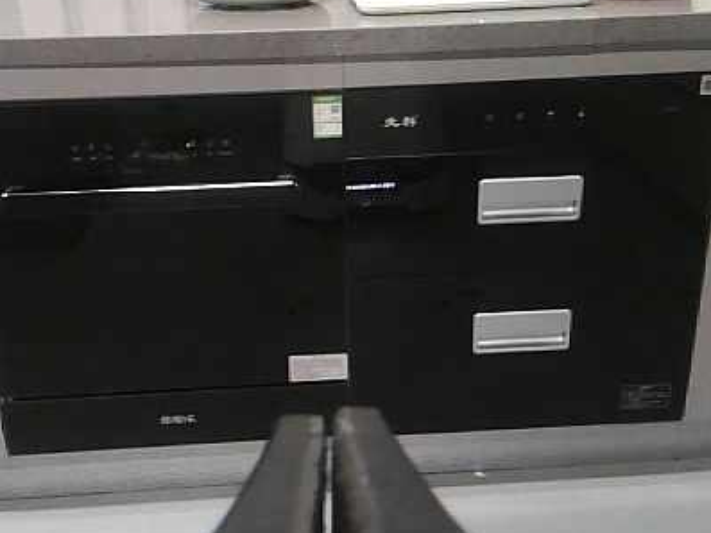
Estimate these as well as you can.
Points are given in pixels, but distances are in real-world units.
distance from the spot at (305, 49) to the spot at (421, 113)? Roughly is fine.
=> The distance is about 0.2 m.
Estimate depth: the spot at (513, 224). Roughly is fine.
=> That's 1.4 m.
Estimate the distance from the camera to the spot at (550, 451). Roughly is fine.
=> That's 1.6 m.
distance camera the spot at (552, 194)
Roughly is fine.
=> Roughly 1.4 m.
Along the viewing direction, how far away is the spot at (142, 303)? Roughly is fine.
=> Around 1.4 m.
